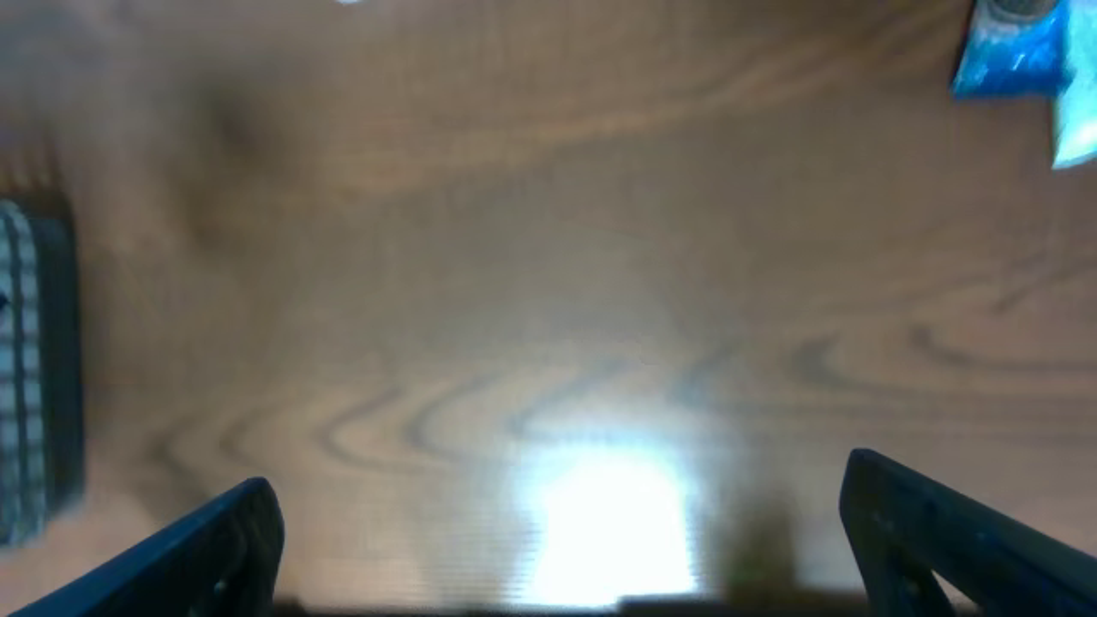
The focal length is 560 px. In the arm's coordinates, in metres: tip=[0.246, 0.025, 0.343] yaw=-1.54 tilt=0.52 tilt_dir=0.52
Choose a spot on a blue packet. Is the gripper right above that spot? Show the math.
Blue packet: at (1015, 52)
Going straight down, the gripper lands at: (664, 362)
Gap right in the picture ≈ 0.220 m
Gap up in the picture ≈ 0.204 m
Picture right, in the arm's axes = (cos(yaw), sin(yaw)) = (cos(-1.54), sin(-1.54)) = (0.031, -1.000)
Picture up, in the arm's axes = (-sin(yaw), cos(yaw)) = (1.000, 0.031)
Move = gap right * picture right + gap up * picture up = 0.220 * (0.031, -1.000) + 0.204 * (1.000, 0.031) = (0.211, -0.214) m
Target = tip + move = (0.246, 0.025) + (0.211, -0.214) = (0.457, -0.189) m
Distance to move = sqrt(0.211^2 + (-0.214)^2) = 0.301 m
Lined up (within 0.02 m)? 0.301 >= 0.02, so no
